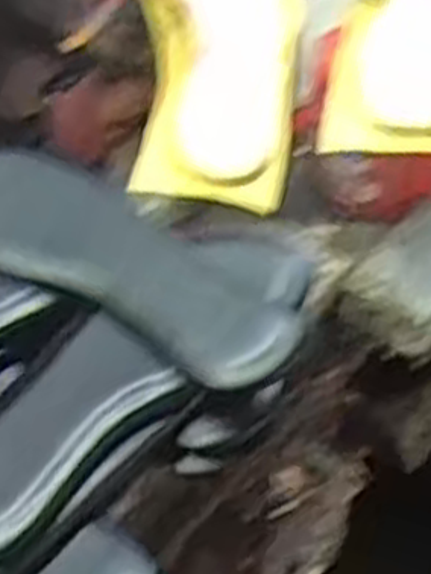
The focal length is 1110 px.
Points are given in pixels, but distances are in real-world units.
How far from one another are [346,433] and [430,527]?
8.5 centimetres

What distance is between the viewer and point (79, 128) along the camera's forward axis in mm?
709

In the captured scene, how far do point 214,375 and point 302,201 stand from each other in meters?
0.228

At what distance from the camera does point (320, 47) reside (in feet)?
2.355

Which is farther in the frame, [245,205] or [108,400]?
[245,205]

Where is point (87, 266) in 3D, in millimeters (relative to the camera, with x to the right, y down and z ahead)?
(-68, -11, 587)

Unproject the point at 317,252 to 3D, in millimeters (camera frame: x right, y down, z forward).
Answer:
(59, -19, 660)

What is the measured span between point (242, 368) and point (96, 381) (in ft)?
0.244

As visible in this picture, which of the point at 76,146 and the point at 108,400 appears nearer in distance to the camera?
the point at 108,400

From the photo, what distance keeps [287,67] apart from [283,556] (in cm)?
30.0

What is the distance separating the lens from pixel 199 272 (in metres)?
0.588

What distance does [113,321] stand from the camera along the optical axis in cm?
56.6

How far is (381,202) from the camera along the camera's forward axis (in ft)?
2.390

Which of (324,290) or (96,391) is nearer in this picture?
(96,391)

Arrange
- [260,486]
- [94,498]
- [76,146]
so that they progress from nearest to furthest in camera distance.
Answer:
[94,498], [260,486], [76,146]

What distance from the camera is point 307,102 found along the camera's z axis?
28.86 inches

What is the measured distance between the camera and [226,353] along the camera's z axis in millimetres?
538

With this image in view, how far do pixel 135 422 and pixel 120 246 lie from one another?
11.0cm

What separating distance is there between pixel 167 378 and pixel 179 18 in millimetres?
263

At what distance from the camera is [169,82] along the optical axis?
0.685 m

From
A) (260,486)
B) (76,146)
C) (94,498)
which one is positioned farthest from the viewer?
(76,146)

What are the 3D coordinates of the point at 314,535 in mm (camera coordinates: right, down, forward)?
(58, 144, 641)

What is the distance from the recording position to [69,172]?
2.042ft
